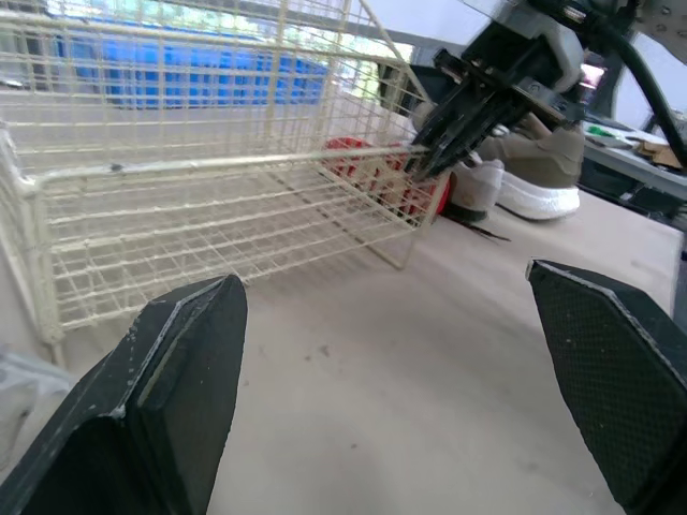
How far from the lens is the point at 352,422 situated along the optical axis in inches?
7.80

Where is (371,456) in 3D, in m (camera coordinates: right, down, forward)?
(0.011, 0.087, 0.185)

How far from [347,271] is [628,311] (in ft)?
0.79

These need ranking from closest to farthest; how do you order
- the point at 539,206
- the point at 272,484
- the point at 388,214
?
the point at 272,484 → the point at 388,214 → the point at 539,206

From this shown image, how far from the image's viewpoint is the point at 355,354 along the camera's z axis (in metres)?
0.24

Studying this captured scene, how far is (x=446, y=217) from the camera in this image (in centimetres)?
45.5

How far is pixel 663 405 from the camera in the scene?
0.196ft

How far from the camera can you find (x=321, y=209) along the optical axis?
370 mm

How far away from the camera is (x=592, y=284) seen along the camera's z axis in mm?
78

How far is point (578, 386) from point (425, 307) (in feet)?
0.71

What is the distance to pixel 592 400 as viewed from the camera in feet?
0.25

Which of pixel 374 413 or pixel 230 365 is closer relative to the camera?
pixel 230 365

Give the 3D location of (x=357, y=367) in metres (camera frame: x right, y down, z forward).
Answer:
(0.006, 0.059, 0.230)

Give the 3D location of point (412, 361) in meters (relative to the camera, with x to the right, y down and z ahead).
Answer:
(0.038, 0.059, 0.244)

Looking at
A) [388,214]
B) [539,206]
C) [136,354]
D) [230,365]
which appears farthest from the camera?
[539,206]

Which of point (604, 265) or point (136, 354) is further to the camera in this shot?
point (604, 265)

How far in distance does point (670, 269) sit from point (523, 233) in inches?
6.94

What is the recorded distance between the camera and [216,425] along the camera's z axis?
2.97 inches

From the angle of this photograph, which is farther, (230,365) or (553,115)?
(553,115)

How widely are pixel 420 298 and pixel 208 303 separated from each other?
240 mm

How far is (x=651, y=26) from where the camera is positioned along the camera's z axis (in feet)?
0.74

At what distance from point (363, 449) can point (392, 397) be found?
0.04 metres

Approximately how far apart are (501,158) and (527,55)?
28.8 centimetres
